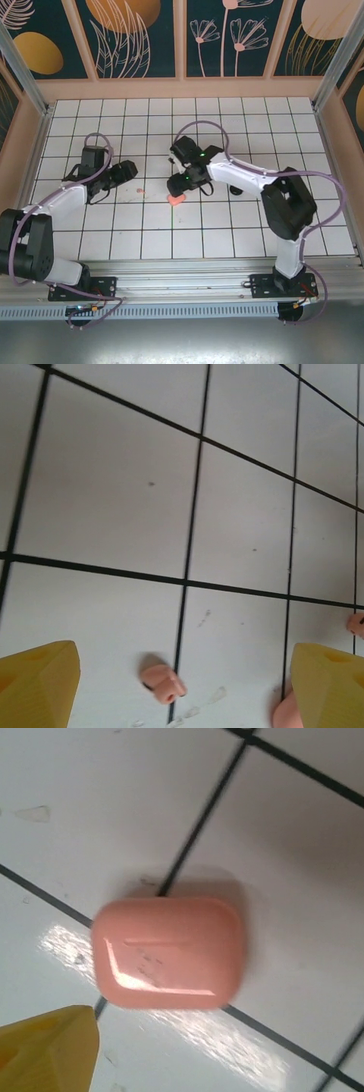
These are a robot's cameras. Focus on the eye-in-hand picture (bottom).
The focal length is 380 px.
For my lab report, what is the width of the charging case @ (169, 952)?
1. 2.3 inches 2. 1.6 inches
1
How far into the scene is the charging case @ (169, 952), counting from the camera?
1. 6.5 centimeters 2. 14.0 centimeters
2
